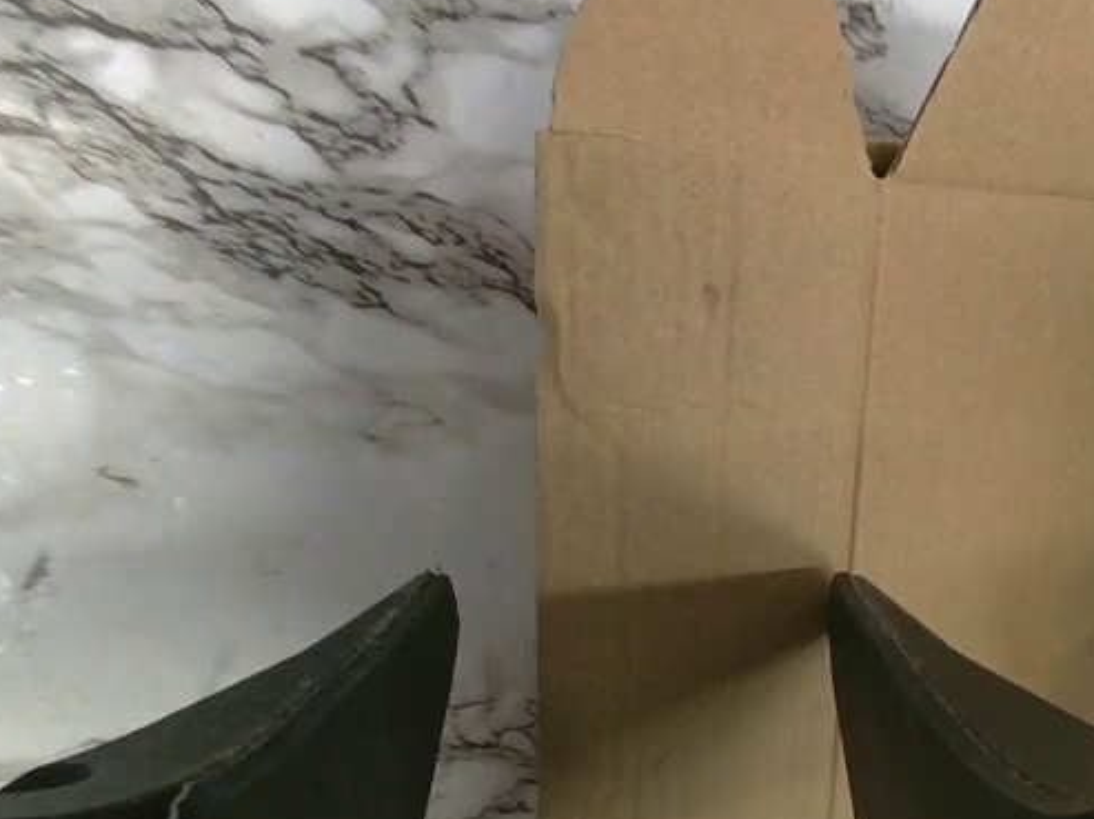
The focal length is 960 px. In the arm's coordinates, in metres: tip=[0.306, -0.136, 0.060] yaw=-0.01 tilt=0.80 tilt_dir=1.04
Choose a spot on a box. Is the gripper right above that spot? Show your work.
Box: at (875, 329)
Going straight down, the gripper lands at: (639, 594)
Offset right in the image ≈ 0.032 m
Offset up in the image ≈ 0.041 m
Image right, in the arm's axes = (cos(yaw), sin(yaw)) = (cos(-0.01), sin(-0.01)) = (1.000, -0.010)
Image up, in the arm's axes = (-sin(yaw), cos(yaw)) = (0.010, 1.000)
Move = offset right × image right + offset up × image up = 0.032 × (1.000, -0.010) + 0.041 × (0.010, 1.000) = (0.032, 0.041) m
Target = tip + move = (0.306, -0.136) + (0.032, 0.041) = (0.338, -0.095) m
Distance to move = √(0.032² + 0.041²) = 0.052 m
Lined up (within 0.02 m)? 0.052 ≥ 0.02, so no
